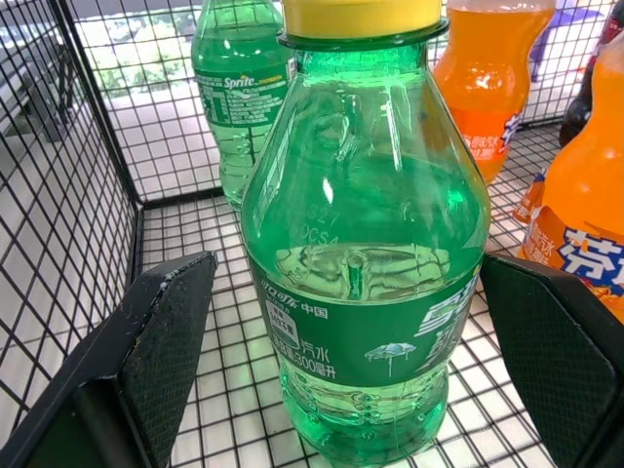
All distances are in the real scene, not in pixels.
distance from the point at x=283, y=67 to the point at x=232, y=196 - 9.3cm
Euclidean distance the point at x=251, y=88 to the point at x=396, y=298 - 16.3cm
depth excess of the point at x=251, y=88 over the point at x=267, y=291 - 11.4cm
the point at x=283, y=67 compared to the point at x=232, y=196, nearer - The point at x=283, y=67
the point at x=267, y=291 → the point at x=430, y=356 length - 4.3cm
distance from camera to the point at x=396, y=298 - 8.0cm
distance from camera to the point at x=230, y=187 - 25.6cm
